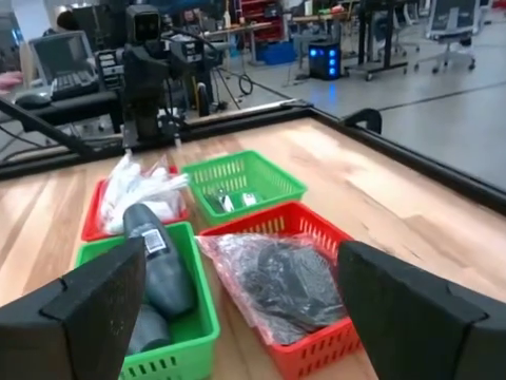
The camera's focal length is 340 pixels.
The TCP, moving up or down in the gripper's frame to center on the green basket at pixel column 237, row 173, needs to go 0.096 m down.
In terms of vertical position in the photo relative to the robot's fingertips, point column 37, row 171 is further up.
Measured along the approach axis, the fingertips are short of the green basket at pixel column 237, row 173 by 0.388 m.
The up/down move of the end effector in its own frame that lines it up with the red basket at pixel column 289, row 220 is 0.097 m down.
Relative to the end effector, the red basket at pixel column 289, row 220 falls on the right.
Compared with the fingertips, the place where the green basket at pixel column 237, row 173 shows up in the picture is higher.
